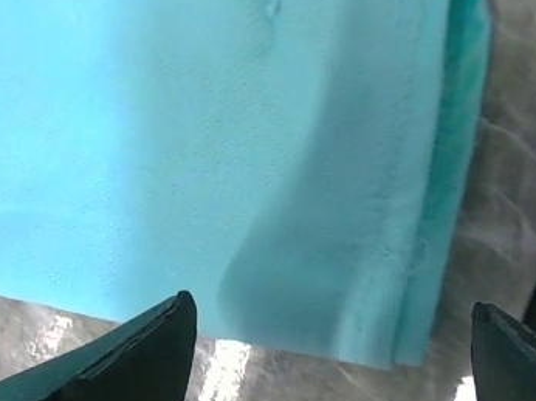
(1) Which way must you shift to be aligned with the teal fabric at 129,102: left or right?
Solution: Left.
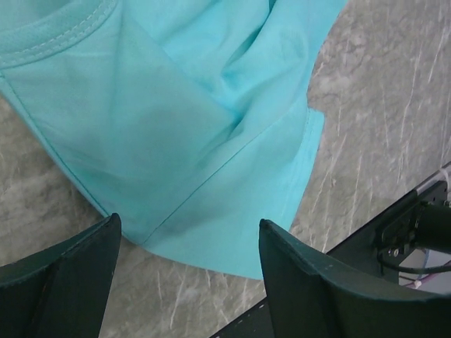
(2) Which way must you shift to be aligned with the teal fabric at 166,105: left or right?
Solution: Left.
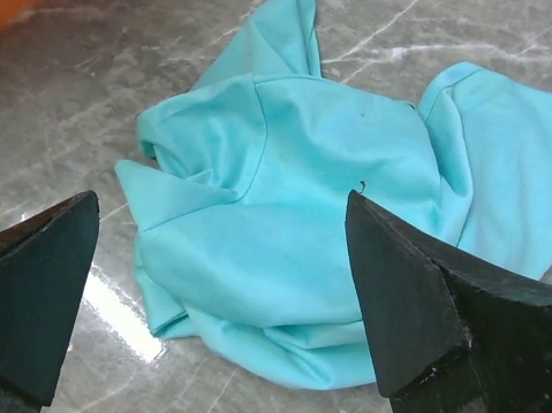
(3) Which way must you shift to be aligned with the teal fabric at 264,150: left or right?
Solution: Right.
